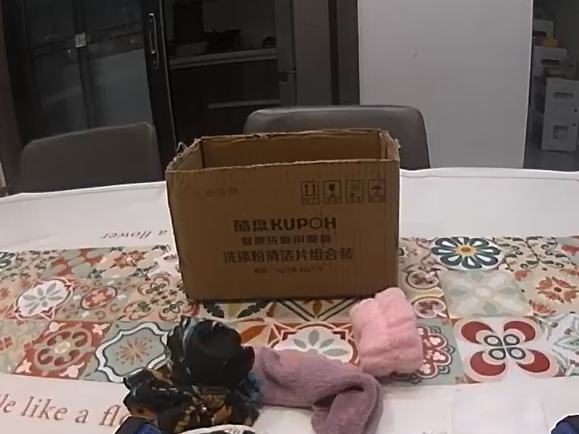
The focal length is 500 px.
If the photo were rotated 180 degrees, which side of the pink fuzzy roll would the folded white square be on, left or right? left
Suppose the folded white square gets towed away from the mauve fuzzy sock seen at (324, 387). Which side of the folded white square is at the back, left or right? left
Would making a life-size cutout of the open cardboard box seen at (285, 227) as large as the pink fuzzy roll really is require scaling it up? no
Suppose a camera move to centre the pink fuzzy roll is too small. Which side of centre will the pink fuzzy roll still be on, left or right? right
